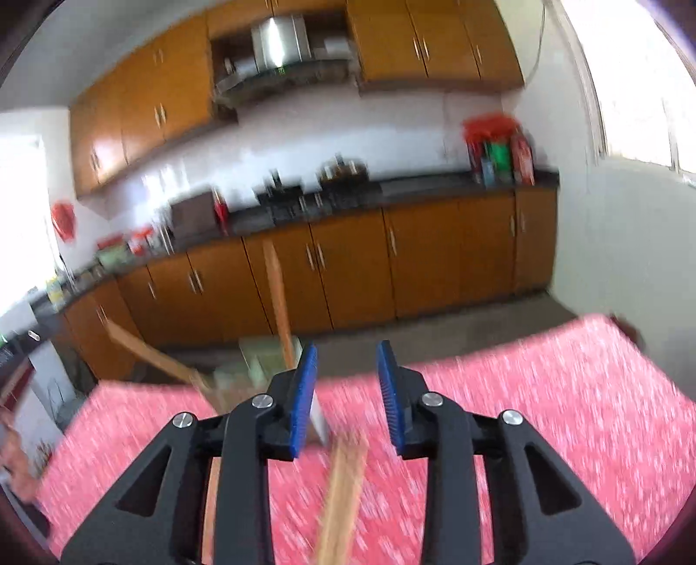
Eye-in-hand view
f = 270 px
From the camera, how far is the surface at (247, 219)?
1.62 metres
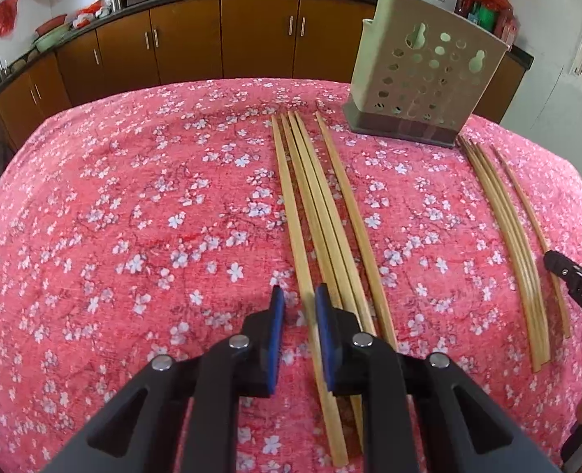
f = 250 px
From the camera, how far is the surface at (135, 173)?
0.17 metres
